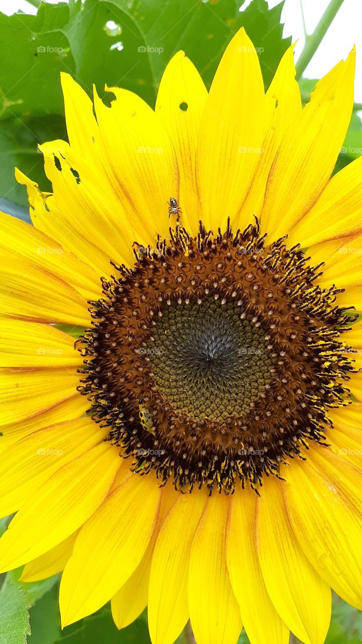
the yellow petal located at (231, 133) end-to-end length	0.049 m
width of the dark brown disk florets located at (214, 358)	0.069 m
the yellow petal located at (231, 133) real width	0.015 m
